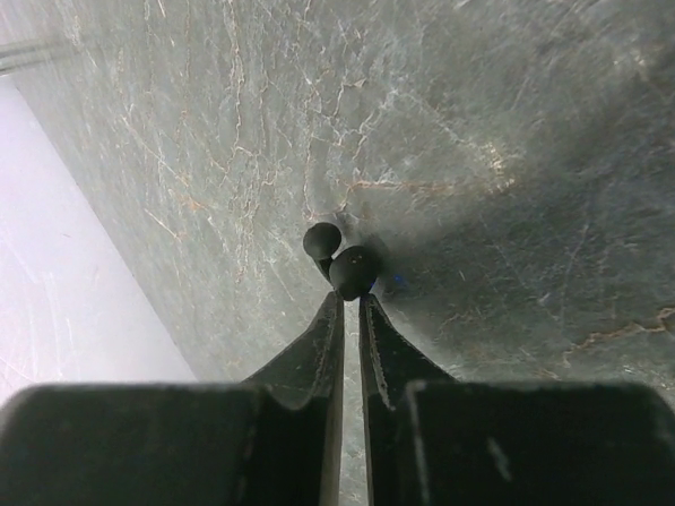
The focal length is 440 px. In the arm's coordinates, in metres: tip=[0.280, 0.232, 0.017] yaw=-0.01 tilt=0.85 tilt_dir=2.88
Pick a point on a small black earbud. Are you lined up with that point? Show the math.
Small black earbud: pixel (355, 268)
Where the gripper would land if lowered straight down: (370, 289)
Gap right in the image: about 0.002 m
Gap up in the image: about 0.016 m
Image right, in the arm's axes = (cos(yaw), sin(yaw)) = (cos(-0.01), sin(-0.01)) = (1.000, -0.010)
Image up, in the arm's axes = (-sin(yaw), cos(yaw)) = (0.010, 1.000)
Move = gap right * image right + gap up * image up = 0.002 * (1.000, -0.010) + 0.016 * (0.010, 1.000) = (0.002, 0.016) m
Goal = tip + move = (0.280, 0.232) + (0.002, 0.016) = (0.282, 0.248) m
Distance to move = sqrt(0.002^2 + 0.016^2) = 0.016 m
Lined up (within 0.02 m)? 0.016 < 0.02, so yes
